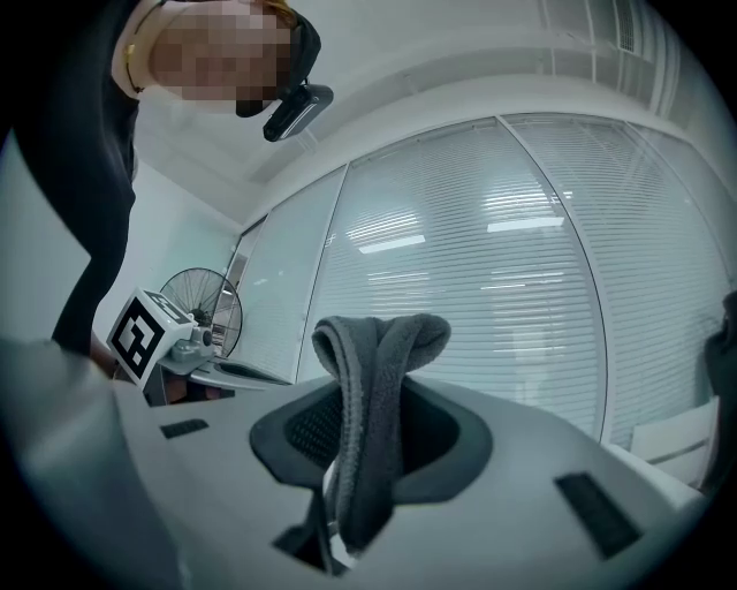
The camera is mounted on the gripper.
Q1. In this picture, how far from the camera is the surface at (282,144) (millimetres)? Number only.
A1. 1727

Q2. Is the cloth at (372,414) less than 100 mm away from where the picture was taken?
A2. Yes.

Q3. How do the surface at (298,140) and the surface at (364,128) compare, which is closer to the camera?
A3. surface at (364,128)

